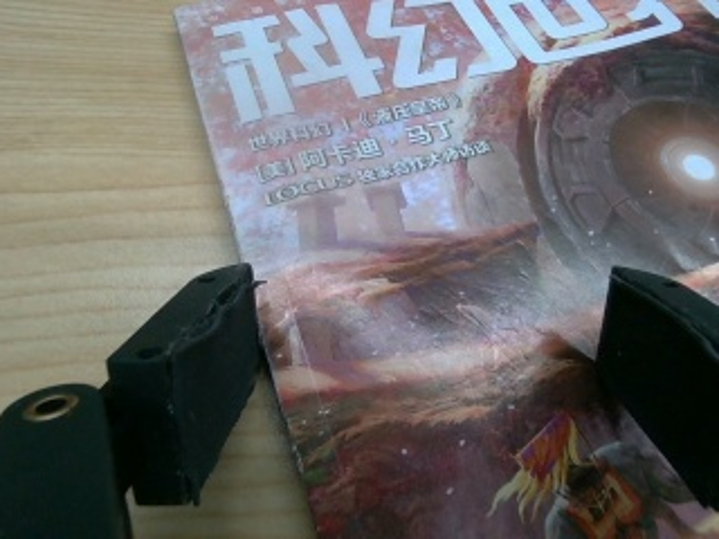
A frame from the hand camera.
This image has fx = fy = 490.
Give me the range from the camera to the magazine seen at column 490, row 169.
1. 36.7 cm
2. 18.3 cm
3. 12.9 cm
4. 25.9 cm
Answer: 3
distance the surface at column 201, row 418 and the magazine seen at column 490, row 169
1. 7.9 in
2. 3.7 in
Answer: 2
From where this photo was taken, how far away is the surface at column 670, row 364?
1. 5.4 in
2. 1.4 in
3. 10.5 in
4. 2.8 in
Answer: 4
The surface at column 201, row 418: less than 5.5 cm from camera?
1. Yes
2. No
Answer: 2
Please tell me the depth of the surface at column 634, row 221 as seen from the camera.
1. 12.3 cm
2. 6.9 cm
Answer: 1
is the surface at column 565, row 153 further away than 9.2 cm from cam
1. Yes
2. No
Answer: 1
